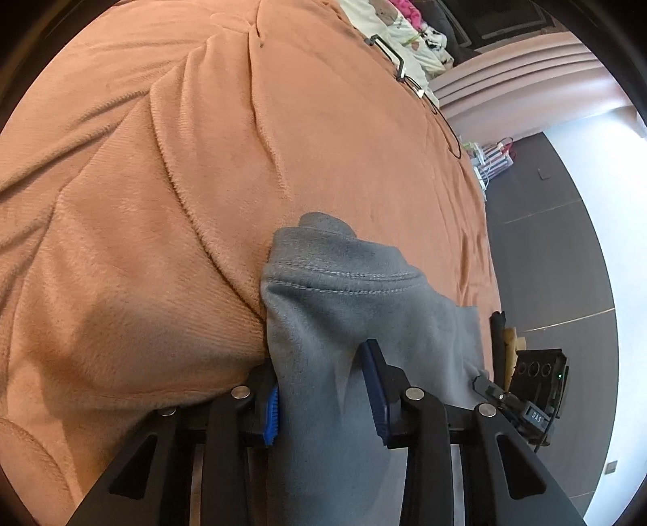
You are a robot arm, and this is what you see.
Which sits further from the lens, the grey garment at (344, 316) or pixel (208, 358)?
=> the grey garment at (344, 316)
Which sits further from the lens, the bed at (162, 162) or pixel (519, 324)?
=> pixel (519, 324)
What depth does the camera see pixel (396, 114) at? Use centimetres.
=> about 30.7 cm
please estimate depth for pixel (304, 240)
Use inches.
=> about 4.3 in
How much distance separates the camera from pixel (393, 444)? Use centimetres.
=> about 6.3 cm
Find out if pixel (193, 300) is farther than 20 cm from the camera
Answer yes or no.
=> no
